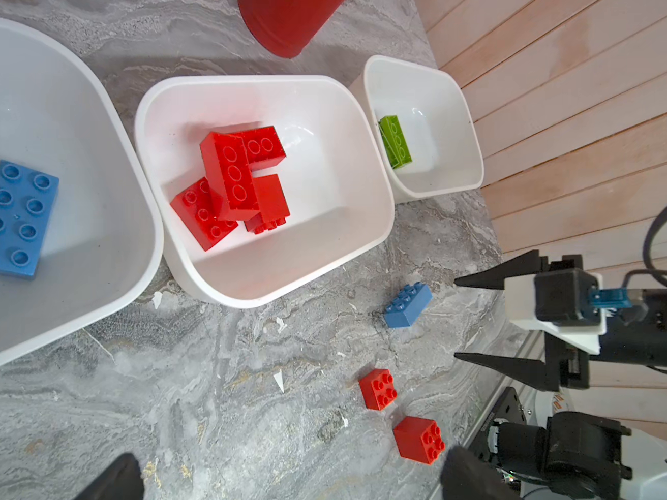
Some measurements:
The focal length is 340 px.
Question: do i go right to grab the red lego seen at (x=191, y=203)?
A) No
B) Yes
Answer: A) No

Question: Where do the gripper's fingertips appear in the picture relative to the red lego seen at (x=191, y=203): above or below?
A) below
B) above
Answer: A) below

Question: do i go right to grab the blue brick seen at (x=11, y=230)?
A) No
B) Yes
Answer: A) No

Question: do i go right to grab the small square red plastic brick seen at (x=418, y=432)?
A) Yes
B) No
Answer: A) Yes

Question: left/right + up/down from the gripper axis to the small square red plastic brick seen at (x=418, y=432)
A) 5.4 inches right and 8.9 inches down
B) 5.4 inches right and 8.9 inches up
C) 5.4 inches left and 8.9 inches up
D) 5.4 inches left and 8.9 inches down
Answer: A) 5.4 inches right and 8.9 inches down

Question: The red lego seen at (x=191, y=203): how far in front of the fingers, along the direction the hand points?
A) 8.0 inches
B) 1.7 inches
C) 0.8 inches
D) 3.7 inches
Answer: A) 8.0 inches

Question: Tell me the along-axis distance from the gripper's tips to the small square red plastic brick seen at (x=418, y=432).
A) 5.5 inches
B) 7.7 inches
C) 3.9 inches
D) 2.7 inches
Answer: B) 7.7 inches

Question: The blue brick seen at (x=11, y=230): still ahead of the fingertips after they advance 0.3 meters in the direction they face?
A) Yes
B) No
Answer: B) No

